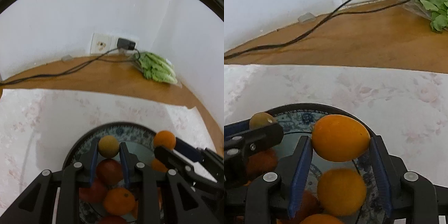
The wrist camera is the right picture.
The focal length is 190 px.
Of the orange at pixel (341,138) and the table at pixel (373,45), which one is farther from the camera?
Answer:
the table
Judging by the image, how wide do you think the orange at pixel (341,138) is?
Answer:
3.7 centimeters
